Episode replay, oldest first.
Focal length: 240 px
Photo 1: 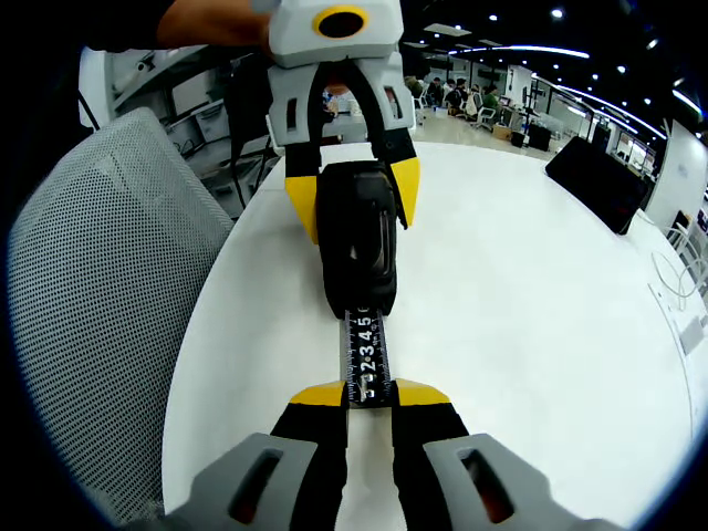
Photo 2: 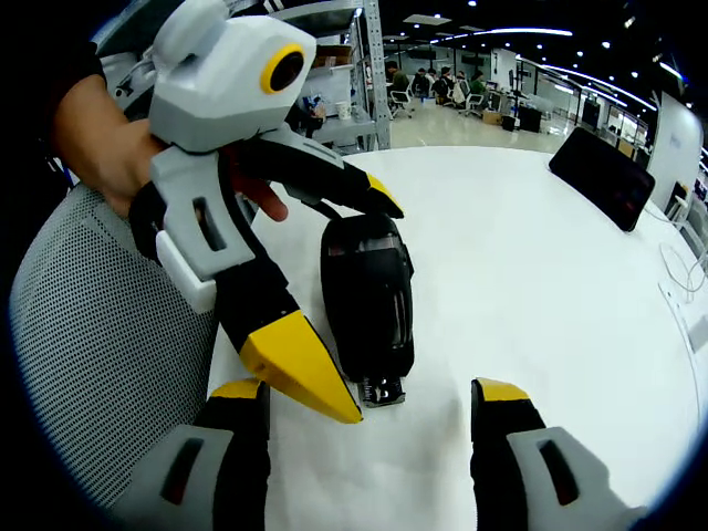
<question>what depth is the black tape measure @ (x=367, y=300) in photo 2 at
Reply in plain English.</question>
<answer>It's roughly 4.2 inches from the lens.</answer>
